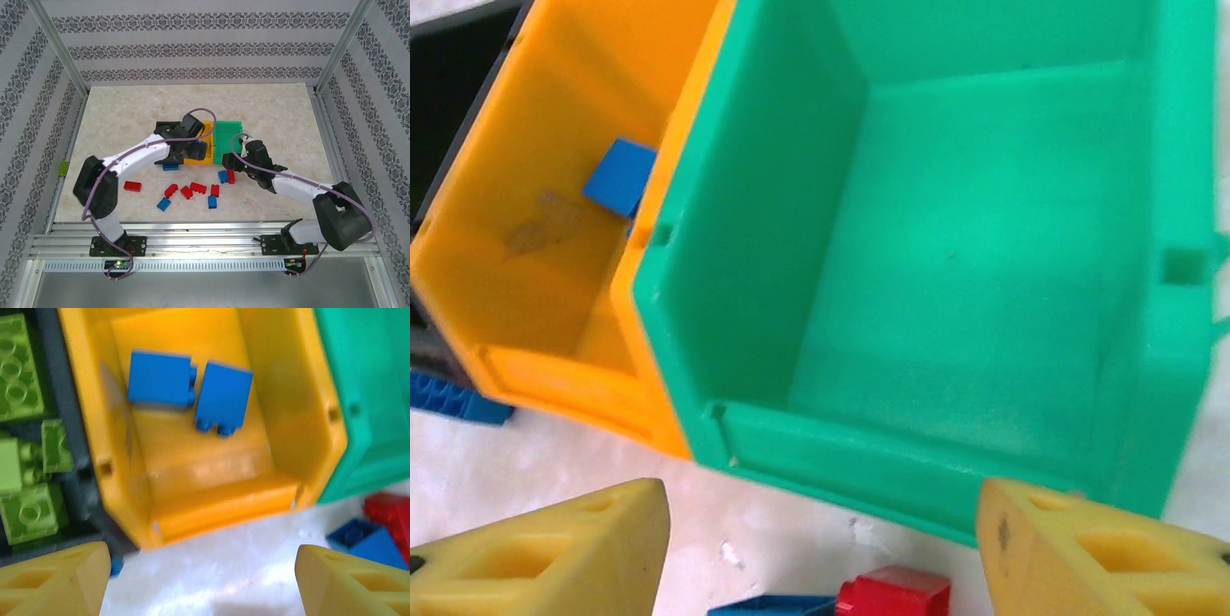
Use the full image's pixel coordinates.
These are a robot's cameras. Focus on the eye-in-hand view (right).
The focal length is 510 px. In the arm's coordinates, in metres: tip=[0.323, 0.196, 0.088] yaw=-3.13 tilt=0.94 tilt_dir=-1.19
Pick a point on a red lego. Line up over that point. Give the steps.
Red lego: at (894, 594)
Spot straight below the gripper: (893, 510)
Gap right in the picture ≈ -0.003 m
Gap up in the picture ≈ -0.020 m
Picture right, in the arm's axes = (cos(yaw), sin(yaw)) = (cos(-3.13), sin(-3.13)) = (-1.000, -0.012)
Picture up, in the arm's axes = (-sin(yaw), cos(yaw)) = (0.012, -1.000)
Move = gap right * picture right + gap up * picture up = -0.003 * (-1.000, -0.012) + (-0.020) * (0.012, -1.000) = (0.003, 0.020) m
Target = tip + move = (0.323, 0.196) + (0.003, 0.020) = (0.326, 0.216) m
Distance to move = sqrt(0.003^2 + 0.020^2) = 0.02022 m
Lined up before the move (within 0.02 m)? 0.02022 >= 0.02, so no
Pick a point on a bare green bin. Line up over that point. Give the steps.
Bare green bin: at (923, 462)
Spot straight below the gripper: (893, 510)
Gap right in the picture ≈ 0.010 m
Gap up in the picture ≈ 0.010 m
Picture right, in the arm's axes = (cos(yaw), sin(yaw)) = (cos(-3.13), sin(-3.13)) = (-1.000, -0.012)
Picture up, in the arm's axes = (-sin(yaw), cos(yaw)) = (0.012, -1.000)
Move = gap right * picture right + gap up * picture up = 0.010 * (-1.000, -0.012) + 0.010 * (0.012, -1.000) = (-0.010, -0.010) m
Target = tip + move = (0.323, 0.196) + (-0.010, -0.010) = (0.313, 0.186) m
Distance to move = sqrt((-0.010)^2 + (-0.010)^2) = 0.014 m
Lined up before the move (within 0.02 m)? 0.014 < 0.02, so yes
